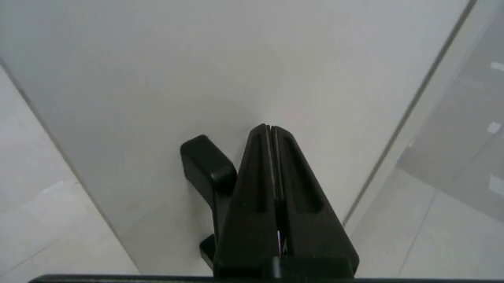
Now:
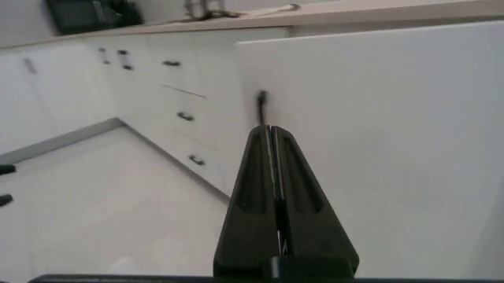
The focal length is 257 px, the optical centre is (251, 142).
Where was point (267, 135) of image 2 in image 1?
on the gripper
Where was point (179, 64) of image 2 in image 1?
out of view
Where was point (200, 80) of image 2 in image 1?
out of view
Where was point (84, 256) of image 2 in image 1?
out of view
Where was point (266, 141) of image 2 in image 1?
on the gripper
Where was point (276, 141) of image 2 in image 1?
on the gripper
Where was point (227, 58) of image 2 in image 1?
out of view
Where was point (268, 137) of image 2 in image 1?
on the gripper
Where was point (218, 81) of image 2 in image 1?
out of view
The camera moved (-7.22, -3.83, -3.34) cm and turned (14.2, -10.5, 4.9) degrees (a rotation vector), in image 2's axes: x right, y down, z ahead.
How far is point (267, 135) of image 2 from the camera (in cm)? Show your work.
Same point in image 1: it moves with the camera, so can't triangulate
Depth ≈ 11.5 cm
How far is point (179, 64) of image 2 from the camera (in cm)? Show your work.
Same point in image 1: out of view, so can't triangulate
Depth ≈ 96.8 cm
